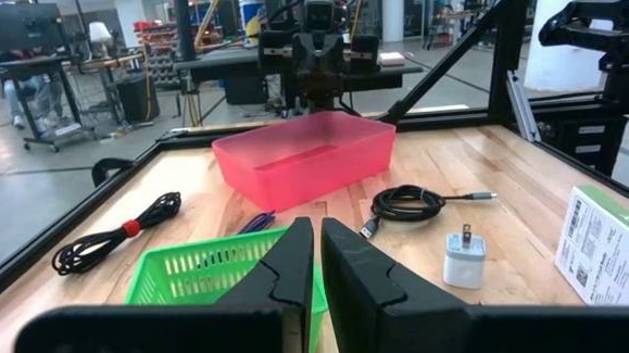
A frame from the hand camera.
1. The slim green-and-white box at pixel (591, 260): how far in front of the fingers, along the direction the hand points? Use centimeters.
14.5 cm.
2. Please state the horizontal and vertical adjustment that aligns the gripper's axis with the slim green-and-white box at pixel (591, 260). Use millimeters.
Right by 238 mm, down by 108 mm.
